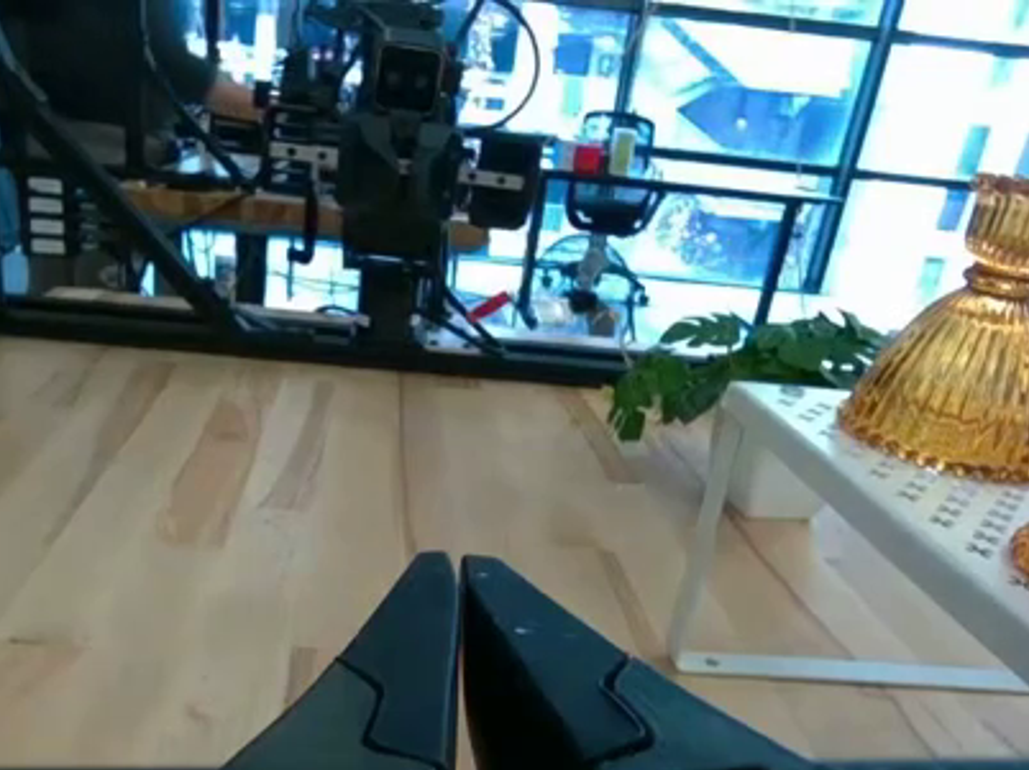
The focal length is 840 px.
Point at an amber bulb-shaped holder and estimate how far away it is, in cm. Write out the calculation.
Pixel: (953, 400)
Edges: (940, 470), (1006, 178)
Span in the image = sqrt((1006 - 940)^2 + (470 - 178)^2) = 299 px
Physical span: about 9.3 cm
Depth = focal length * physical span / span in the image = 840 * 9.3 / 299 = 26.1 cm
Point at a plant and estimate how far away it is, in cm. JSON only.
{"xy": [817, 349], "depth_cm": 48.7}
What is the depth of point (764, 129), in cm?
340.7
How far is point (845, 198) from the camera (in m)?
3.515
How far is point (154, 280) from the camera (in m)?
0.773
